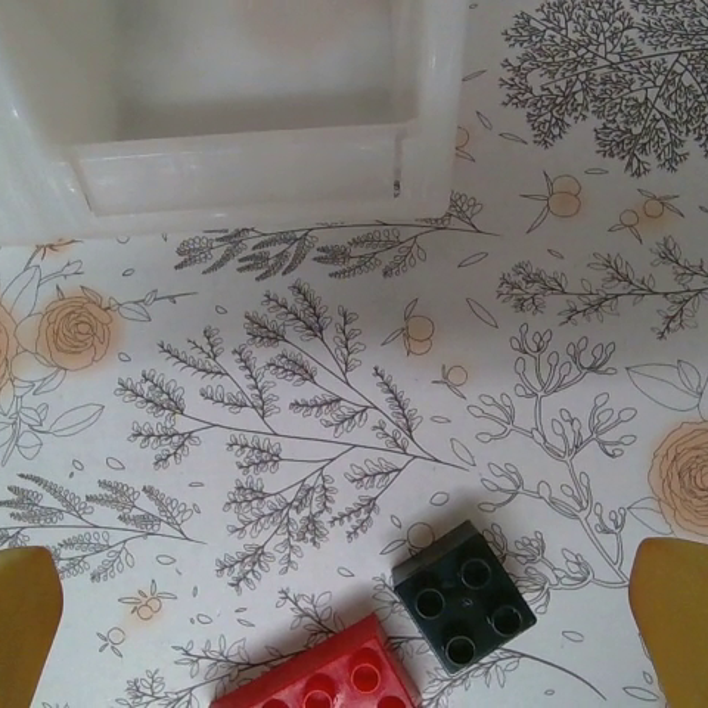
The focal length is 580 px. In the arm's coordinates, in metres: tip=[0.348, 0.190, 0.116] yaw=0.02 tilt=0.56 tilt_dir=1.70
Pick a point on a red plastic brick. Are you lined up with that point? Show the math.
Red plastic brick: at (328, 671)
Going straight down, the gripper lands at: (363, 495)
Gap right in the picture: about -0.011 m
Gap up in the picture: about -0.050 m
Picture right, in the arm's axes = (cos(yaw), sin(yaw)) = (cos(0.02), sin(0.02)) = (1.000, 0.020)
Picture up, in the arm's axes = (-sin(yaw), cos(yaw)) = (-0.020, 1.000)
Move = gap right * picture right + gap up * picture up = -0.011 * (1.000, 0.020) + (-0.050) * (-0.020, 1.000) = (-0.010, -0.050) m
Target = tip + move = (0.348, 0.190) + (-0.010, -0.050) = (0.338, 0.140) m
Distance to move = sqrt((-0.010)^2 + (-0.050)^2) = 0.051 m
Lined up (within 0.02 m)? 0.051 >= 0.02, so no
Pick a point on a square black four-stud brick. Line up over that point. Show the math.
Square black four-stud brick: at (462, 593)
Going straight down, the gripper lands at: (363, 495)
Gap right in the picture: about 0.029 m
Gap up in the picture: about -0.027 m
Picture right, in the arm's axes = (cos(yaw), sin(yaw)) = (cos(0.02), sin(0.02)) = (1.000, 0.020)
Picture up, in the arm's axes = (-sin(yaw), cos(yaw)) = (-0.020, 1.000)
Move = gap right * picture right + gap up * picture up = 0.029 * (1.000, 0.020) + (-0.027) * (-0.020, 1.000) = (0.030, -0.026) m
Target = tip + move = (0.348, 0.190) + (0.030, -0.026) = (0.378, 0.164) m
Distance to move = sqrt(0.030^2 + (-0.026)^2) = 0.040 m
Lined up before moving (within 0.02 m)? 0.040 >= 0.02, so no
